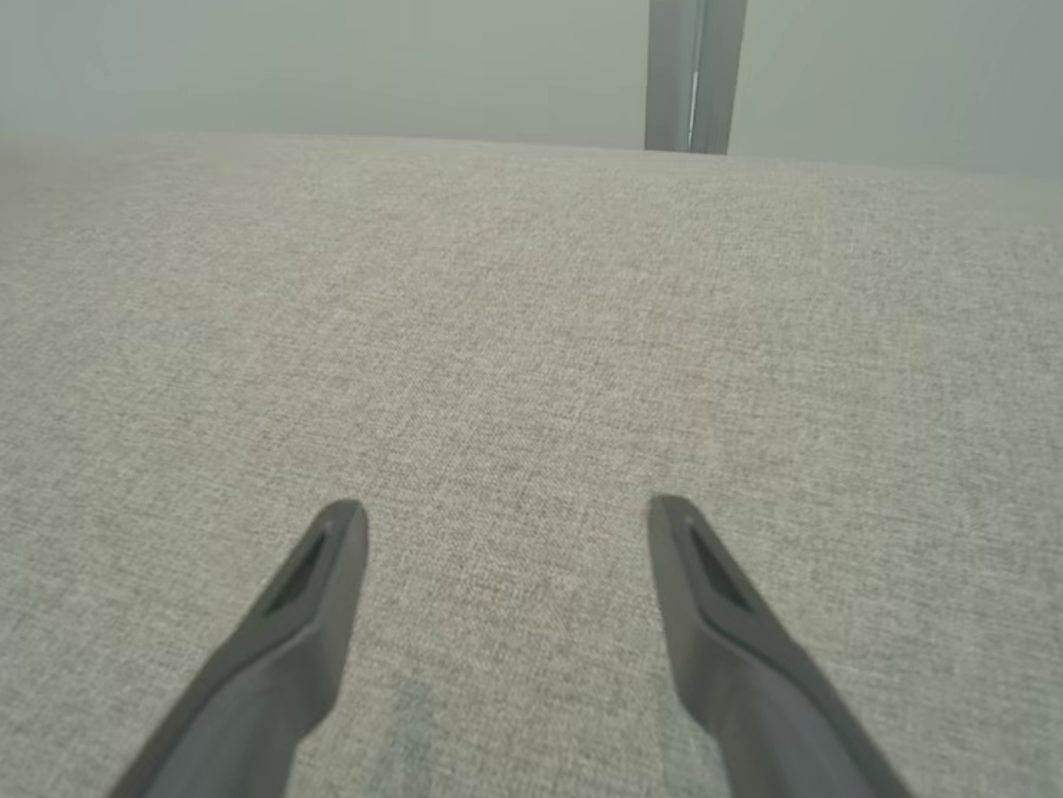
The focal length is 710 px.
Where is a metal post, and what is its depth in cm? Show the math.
Pixel: (695, 49)
Endpoints: (647, 46), (738, 51)
Apparent span = sqrt((738 - 647)^2 + (51 - 46)^2) = 91 px
Actual span: about 7.1 cm
Depth = focal length * actual span / apparent span = 710 * 7.1 / 91 = 55.4 cm
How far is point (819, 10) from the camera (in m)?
0.51
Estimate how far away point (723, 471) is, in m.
0.16
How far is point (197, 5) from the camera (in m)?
0.68
